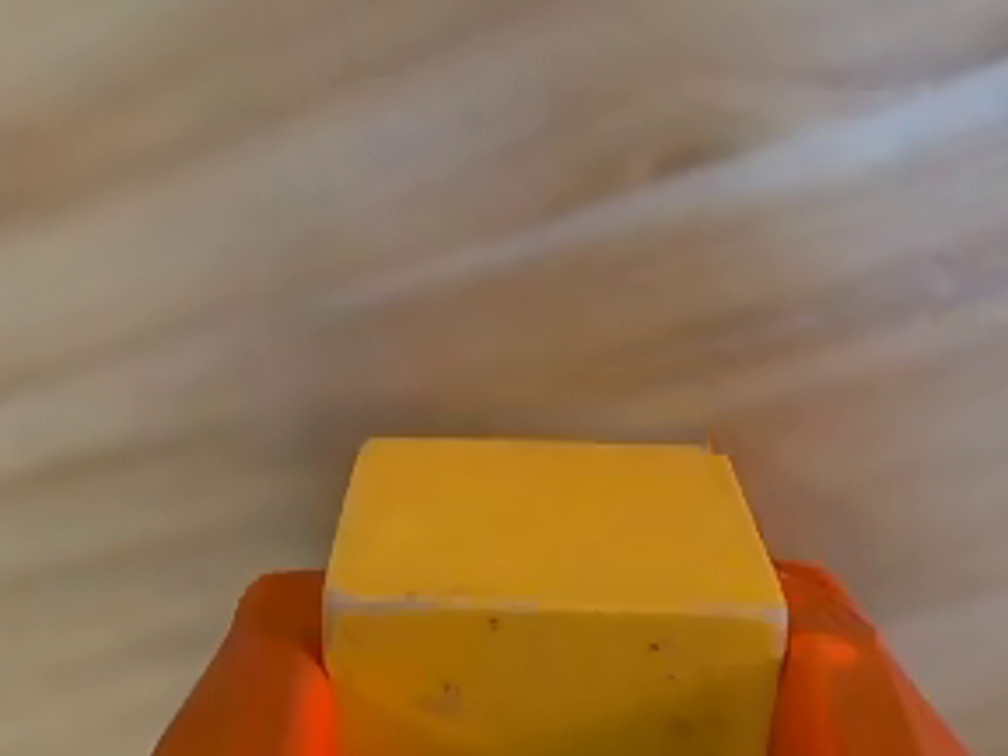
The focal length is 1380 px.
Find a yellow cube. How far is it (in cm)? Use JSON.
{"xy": [558, 614], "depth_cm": 11.7}
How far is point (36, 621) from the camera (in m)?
0.168
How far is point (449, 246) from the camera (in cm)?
14.3
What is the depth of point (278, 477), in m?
0.156
